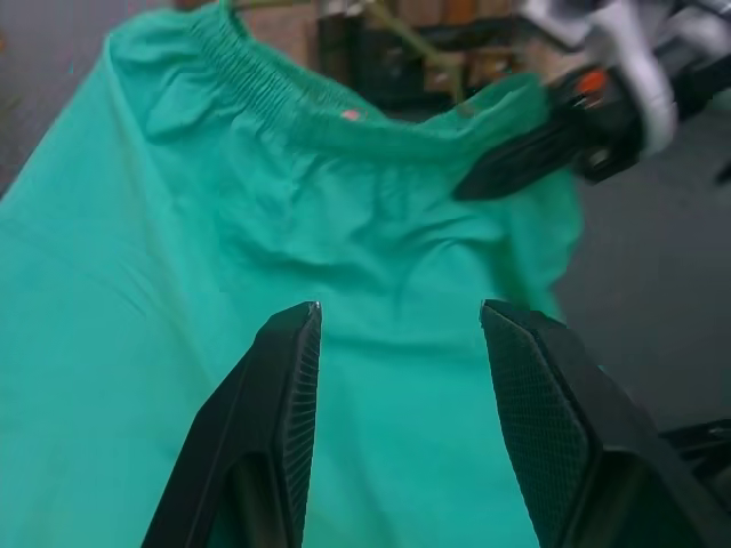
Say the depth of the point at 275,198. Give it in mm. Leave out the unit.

264

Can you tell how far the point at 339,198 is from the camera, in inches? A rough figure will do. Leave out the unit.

11

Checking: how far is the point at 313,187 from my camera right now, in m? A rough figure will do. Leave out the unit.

0.27

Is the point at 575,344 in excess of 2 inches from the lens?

Yes

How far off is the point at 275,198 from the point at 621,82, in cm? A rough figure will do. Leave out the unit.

19

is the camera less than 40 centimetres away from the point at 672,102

Yes

